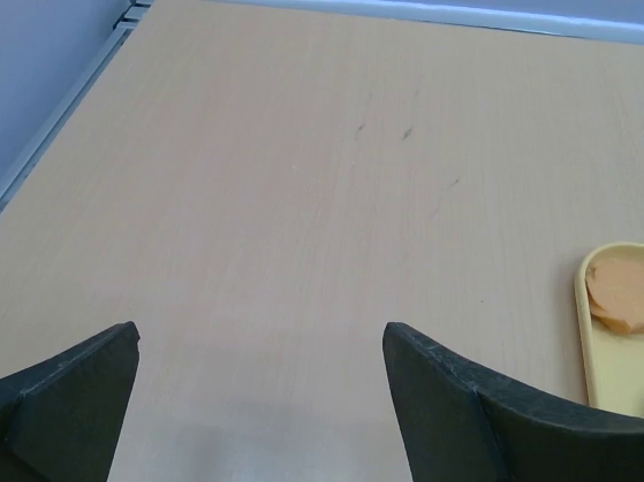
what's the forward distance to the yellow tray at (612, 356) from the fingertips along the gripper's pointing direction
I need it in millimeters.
33 millimeters
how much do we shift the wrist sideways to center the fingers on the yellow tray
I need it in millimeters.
Right: 178 millimeters
